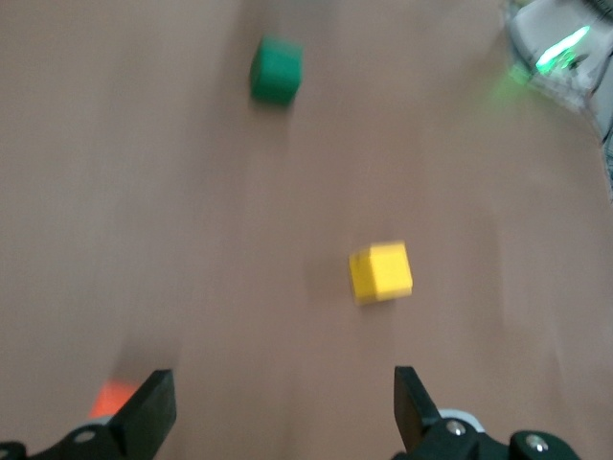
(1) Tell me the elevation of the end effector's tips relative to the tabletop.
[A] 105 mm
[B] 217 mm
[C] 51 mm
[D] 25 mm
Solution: B
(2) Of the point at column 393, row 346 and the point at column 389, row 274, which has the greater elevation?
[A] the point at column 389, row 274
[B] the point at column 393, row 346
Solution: A
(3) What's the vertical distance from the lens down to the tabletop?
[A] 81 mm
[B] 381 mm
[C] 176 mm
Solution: B
